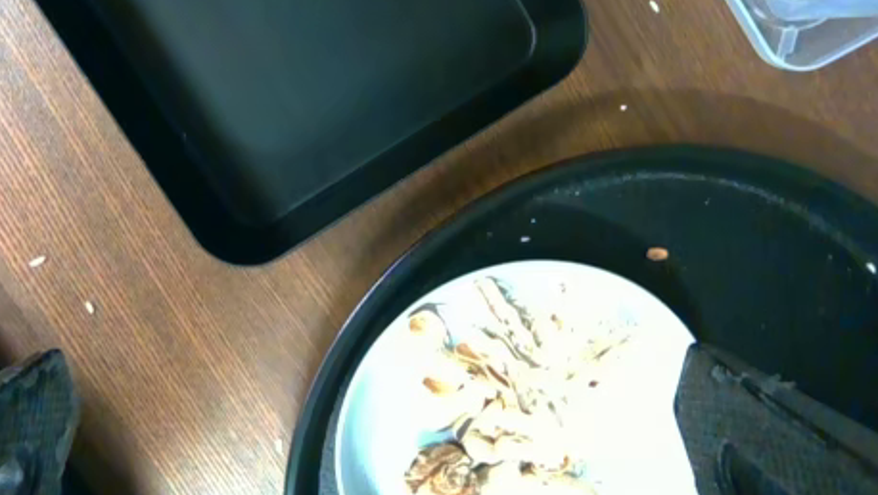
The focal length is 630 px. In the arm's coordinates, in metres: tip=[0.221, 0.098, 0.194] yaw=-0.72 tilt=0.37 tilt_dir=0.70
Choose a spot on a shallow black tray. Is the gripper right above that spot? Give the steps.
Shallow black tray: at (284, 6)
Where the gripper would land: (354, 198)
Gap right in the picture ≈ -0.033 m
Gap up in the picture ≈ 0.087 m
Picture right, in the arm's axes = (cos(yaw), sin(yaw)) = (cos(-0.72), sin(-0.72)) = (0.752, -0.659)
Picture up, in the arm's axes = (-sin(yaw), cos(yaw)) = (0.659, 0.752)
Move = gap right × picture right + gap up × picture up = -0.033 × (0.752, -0.659) + 0.087 × (0.659, 0.752) = (0.033, 0.087) m
Goal = tip + move = (0.221, 0.098) + (0.033, 0.087) = (0.254, 0.185) m
Length of the move = √(0.033² + 0.087²) = 0.093 m
Lined up (within 0.02 m)? 0.093 ≥ 0.02, so no
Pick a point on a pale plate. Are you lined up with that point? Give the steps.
Pale plate: at (608, 317)
Where the gripper would land: (354, 198)
Gap right in the picture ≈ 0.123 m
Gap up in the picture ≈ -0.058 m
Picture right, in the arm's axes = (cos(yaw), sin(yaw)) = (cos(-0.72), sin(-0.72)) = (0.752, -0.659)
Picture up, in the arm's axes = (-sin(yaw), cos(yaw)) = (0.659, 0.752)
Move = gap right × picture right + gap up × picture up = 0.123 × (0.752, -0.659) + (-0.058) × (0.659, 0.752) = (0.054, -0.125) m
Goal = tip + move = (0.221, 0.098) + (0.054, -0.125) = (0.275, -0.027) m
Length of the move = √(0.054² + (-0.125)²) = 0.136 m
Lined up (within 0.02 m)? 0.136 ≥ 0.02, so no
